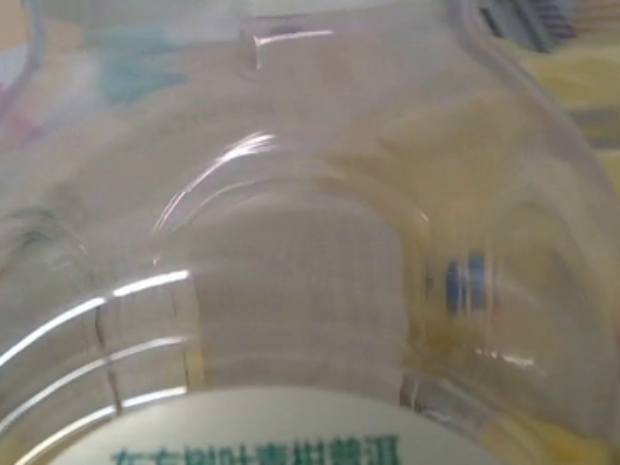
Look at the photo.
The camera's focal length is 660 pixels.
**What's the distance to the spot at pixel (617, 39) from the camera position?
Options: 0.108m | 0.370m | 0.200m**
0.200m

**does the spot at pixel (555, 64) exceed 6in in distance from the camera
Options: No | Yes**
Yes

